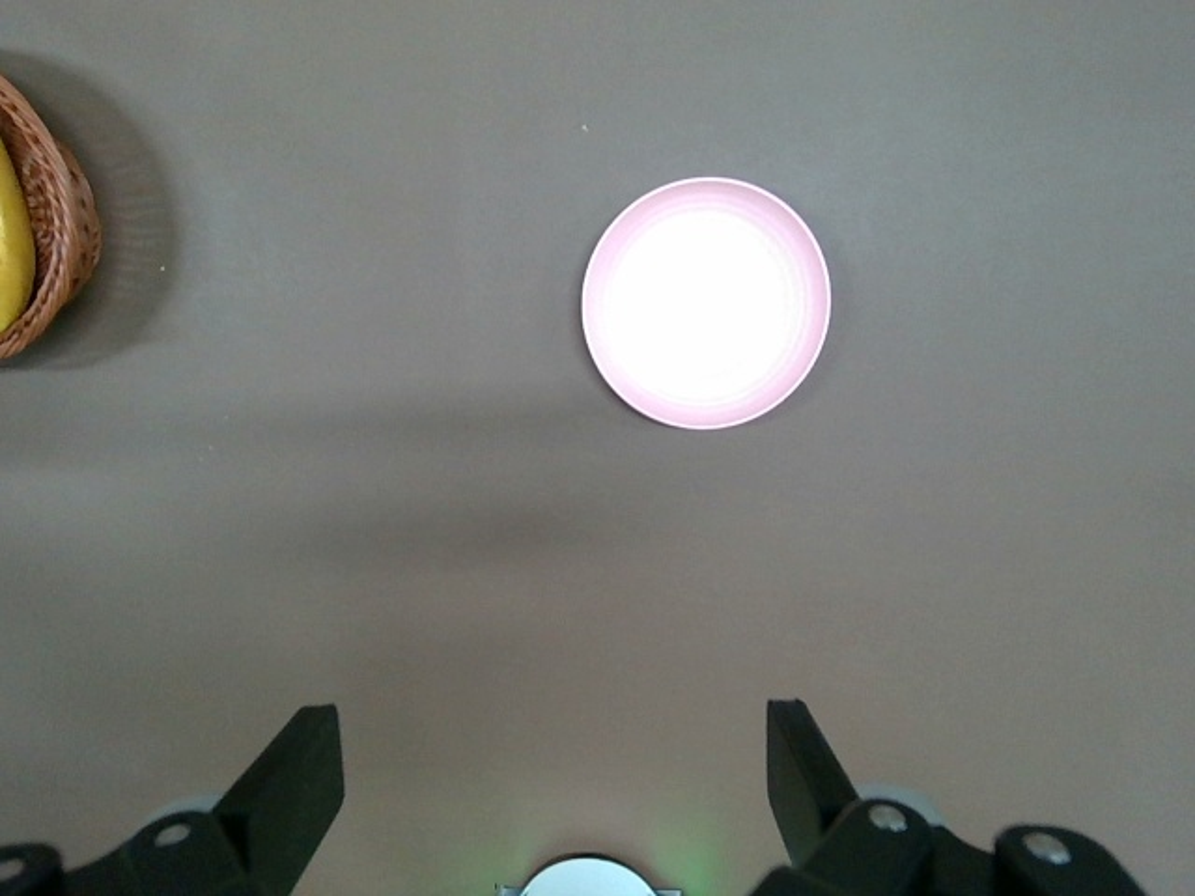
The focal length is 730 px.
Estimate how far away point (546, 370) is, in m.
0.611
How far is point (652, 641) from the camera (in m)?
0.658
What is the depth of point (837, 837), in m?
0.101
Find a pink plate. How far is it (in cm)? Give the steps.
Position in the image: (706, 279)
Endpoints: (706, 178), (706, 428)
Span in the image = 428 − 178 = 250 px
Physical span ≈ 19.8 cm
Distance from the camera = focal length × physical span ÷ span in the image = 730 × 19.8 ÷ 250 = 57.8 cm
